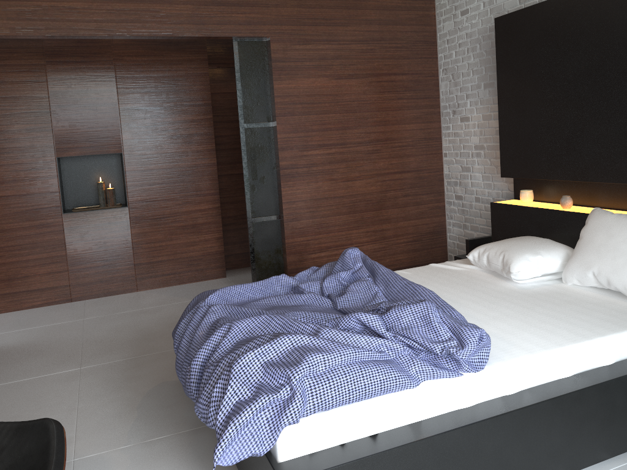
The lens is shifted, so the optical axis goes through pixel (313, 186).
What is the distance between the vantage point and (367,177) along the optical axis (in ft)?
14.8

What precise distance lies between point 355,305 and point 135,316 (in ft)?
8.00

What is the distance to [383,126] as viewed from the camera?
453cm

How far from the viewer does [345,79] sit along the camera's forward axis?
14.3 feet

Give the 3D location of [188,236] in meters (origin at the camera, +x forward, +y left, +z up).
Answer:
(5.19, 1.20, -0.48)

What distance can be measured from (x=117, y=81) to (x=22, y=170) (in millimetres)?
1117

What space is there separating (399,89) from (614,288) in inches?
97.6

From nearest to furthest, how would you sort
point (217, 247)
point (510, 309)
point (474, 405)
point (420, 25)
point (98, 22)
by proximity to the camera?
point (474, 405) → point (510, 309) → point (98, 22) → point (420, 25) → point (217, 247)

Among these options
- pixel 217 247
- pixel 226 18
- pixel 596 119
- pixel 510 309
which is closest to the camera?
pixel 510 309

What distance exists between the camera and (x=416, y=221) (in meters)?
4.70

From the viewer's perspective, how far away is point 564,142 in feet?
10.8

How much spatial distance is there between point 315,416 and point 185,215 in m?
3.72

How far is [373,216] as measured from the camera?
179 inches

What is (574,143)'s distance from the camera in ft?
10.6

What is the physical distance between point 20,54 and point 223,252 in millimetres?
2497

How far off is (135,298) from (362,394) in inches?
140

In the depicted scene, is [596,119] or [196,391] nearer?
[196,391]

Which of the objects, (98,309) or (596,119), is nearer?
(596,119)

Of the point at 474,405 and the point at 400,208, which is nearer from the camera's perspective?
the point at 474,405

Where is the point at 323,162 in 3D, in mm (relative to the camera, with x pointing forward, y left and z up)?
(4343, -81, 195)

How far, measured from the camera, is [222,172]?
5.58 meters

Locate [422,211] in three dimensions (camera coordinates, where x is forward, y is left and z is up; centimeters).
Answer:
(472, -95, -22)

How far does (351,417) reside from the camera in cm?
171
